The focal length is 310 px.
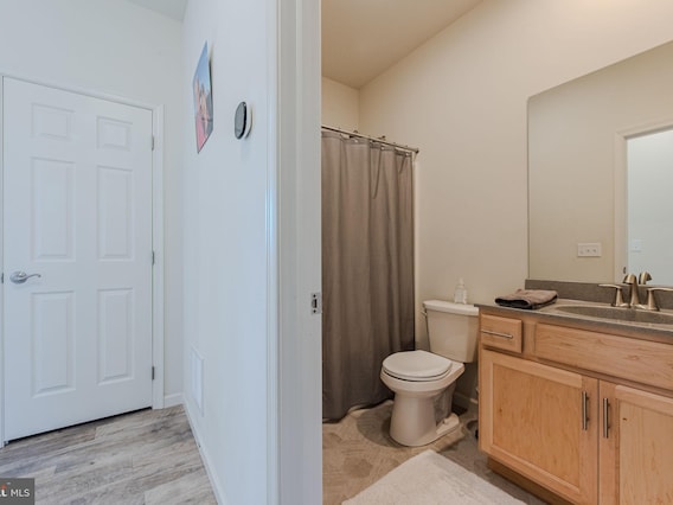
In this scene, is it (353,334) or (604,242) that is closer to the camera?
(604,242)

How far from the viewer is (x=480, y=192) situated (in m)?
2.06

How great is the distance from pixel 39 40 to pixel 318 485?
2.74 metres

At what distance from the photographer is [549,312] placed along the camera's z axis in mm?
1344

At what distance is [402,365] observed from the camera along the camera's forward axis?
6.01 ft

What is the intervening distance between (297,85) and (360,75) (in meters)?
2.25

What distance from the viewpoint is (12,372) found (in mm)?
1762

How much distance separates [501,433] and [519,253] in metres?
0.99

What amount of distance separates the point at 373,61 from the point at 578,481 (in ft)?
9.35

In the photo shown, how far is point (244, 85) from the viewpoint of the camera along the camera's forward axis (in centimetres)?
106

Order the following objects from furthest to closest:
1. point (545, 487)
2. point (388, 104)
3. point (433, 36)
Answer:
point (388, 104), point (433, 36), point (545, 487)

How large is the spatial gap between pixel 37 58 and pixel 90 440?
227cm

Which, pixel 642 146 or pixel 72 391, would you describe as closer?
pixel 642 146

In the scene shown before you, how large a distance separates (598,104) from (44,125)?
3.09m

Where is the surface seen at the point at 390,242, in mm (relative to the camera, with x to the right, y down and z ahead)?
(402, -76, 2356)

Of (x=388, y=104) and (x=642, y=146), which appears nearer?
(x=642, y=146)

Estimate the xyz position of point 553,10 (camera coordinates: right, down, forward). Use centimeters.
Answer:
(117, -131, 171)

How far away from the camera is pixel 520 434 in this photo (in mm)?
1369

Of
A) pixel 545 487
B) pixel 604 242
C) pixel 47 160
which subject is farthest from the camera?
pixel 47 160

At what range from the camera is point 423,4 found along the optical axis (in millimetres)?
1993

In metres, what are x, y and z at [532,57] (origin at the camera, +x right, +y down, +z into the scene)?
(1.12, -1.12, 1.81)

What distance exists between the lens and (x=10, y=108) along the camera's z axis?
1760mm

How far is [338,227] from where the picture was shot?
2106mm
